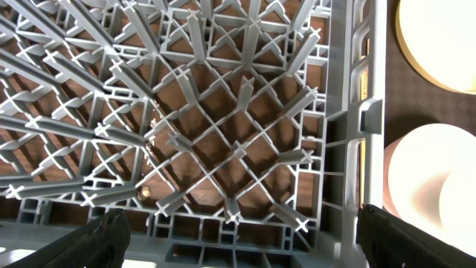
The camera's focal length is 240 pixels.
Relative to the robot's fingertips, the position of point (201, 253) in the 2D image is lower.
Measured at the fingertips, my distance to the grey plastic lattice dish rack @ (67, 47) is 289 mm.
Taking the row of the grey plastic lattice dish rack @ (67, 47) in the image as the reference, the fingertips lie below it.
